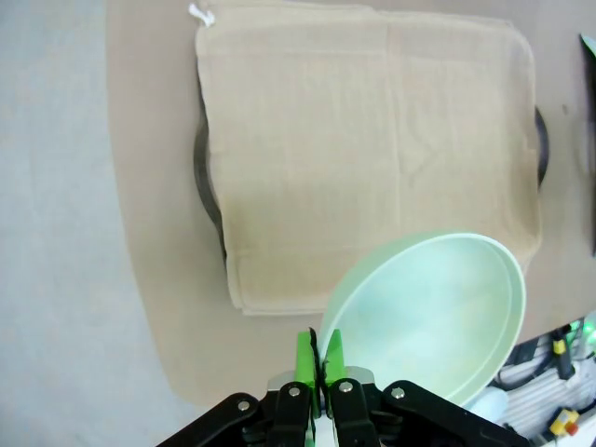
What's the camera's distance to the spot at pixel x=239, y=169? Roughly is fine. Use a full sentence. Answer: The z-distance from the camera to the spot at pixel x=239, y=169 is 34 cm.
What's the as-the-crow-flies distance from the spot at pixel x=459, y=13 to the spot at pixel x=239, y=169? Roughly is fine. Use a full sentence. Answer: The real-world distance between the spot at pixel x=459, y=13 and the spot at pixel x=239, y=169 is approximately 34 cm.
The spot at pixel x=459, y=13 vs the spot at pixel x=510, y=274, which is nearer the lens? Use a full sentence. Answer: Of the spot at pixel x=510, y=274 and the spot at pixel x=459, y=13, the one nearer the lens is the spot at pixel x=510, y=274.
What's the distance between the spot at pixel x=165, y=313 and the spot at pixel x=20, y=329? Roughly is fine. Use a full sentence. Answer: Going straight from the spot at pixel x=165, y=313 to the spot at pixel x=20, y=329 covers 23 cm.
